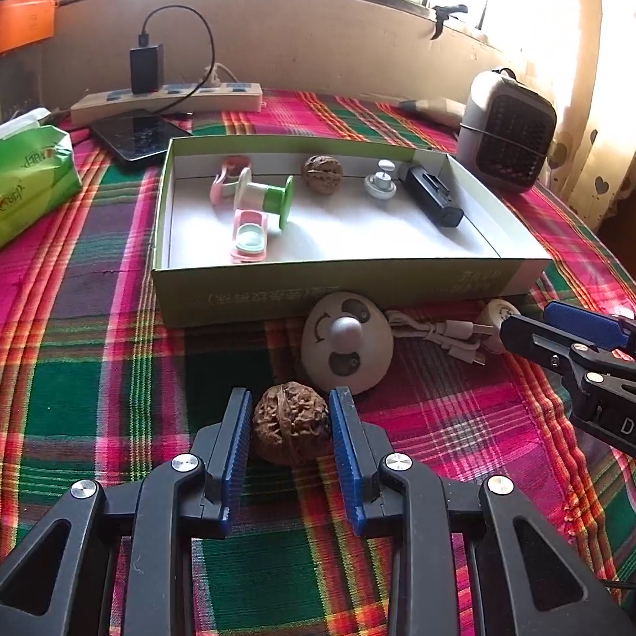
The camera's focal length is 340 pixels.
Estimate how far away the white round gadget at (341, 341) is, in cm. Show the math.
Real span ≈ 3.9 cm
Edge pixels: (301, 338), (393, 346)
Span in pixels = sqrt((393 - 301)^2 + (346 - 338)^2) = 92 px
Distance from the camera = focal length * real span / span in pixels = 340 * 3.9 / 92 = 14.4 cm
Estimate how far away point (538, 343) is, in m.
0.123
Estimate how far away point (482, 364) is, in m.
0.155
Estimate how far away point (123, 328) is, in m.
0.148
